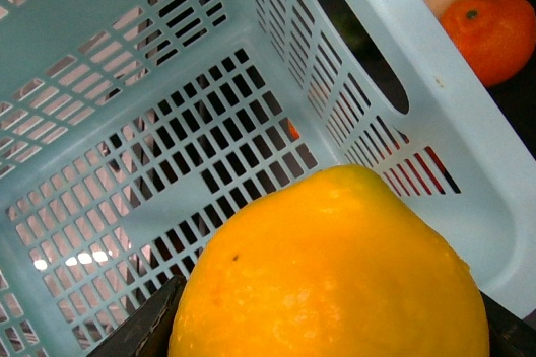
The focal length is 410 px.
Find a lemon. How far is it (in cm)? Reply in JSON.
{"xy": [330, 317], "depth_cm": 6.3}
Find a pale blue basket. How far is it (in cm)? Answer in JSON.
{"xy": [442, 104], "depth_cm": 14.8}
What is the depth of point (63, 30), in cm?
25.5
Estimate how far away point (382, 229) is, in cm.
7.1
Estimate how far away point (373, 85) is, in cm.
19.9
